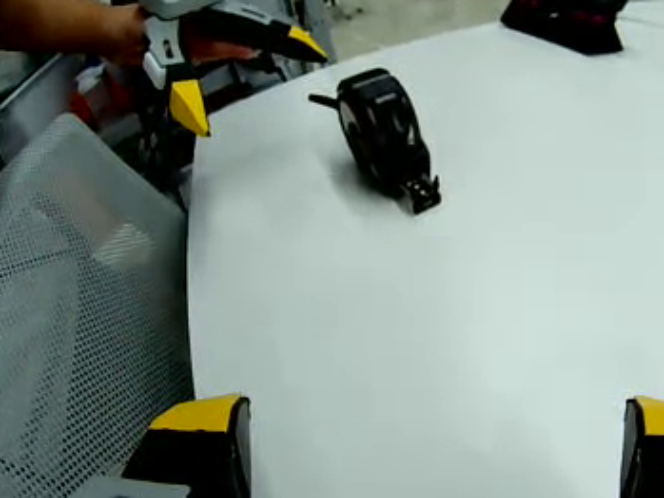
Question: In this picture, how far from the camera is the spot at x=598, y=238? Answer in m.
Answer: About 0.212 meters

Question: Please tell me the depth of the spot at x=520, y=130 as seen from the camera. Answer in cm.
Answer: About 32.9 centimeters

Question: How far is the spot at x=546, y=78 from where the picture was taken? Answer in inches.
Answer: About 15.3 inches

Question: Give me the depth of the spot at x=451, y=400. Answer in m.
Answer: About 0.181 meters

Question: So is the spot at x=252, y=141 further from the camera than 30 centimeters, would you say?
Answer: Yes

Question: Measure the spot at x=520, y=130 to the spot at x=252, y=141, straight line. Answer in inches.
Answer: About 12.3 inches

